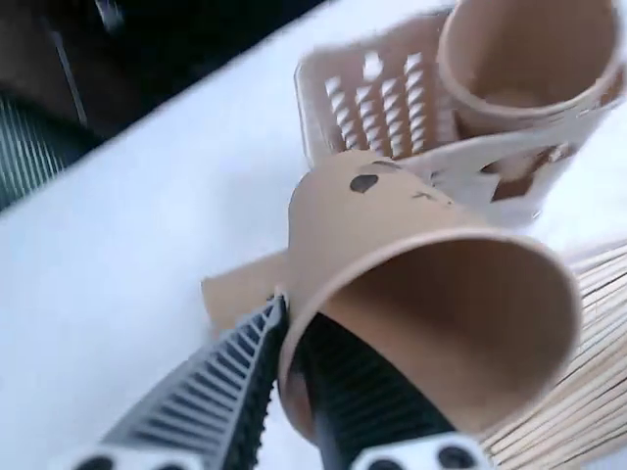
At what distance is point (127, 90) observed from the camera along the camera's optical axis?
1288mm

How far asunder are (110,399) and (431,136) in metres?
0.35

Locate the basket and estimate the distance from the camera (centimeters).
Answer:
(382, 97), 27.9 centimeters

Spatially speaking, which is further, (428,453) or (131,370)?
(131,370)

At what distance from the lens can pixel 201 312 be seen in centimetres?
38.8

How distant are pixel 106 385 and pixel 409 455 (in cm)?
38.8

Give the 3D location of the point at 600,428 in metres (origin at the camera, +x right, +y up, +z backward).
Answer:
(0.187, -0.126, -0.287)

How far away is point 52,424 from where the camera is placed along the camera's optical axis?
0.40 meters

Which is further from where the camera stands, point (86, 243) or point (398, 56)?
point (86, 243)

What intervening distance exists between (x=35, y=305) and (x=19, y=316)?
0.02m

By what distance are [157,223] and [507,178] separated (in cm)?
31.2

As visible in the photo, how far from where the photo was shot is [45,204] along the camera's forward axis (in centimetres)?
46.8

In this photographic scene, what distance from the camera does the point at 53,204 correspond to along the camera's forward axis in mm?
466

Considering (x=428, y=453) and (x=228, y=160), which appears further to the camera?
(x=228, y=160)

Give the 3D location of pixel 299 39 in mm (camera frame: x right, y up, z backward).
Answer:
(-13, 191, -434)

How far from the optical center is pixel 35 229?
0.46m

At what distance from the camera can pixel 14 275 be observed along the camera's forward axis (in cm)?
45.4

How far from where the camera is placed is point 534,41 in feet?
0.79

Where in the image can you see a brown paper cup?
(430,313)
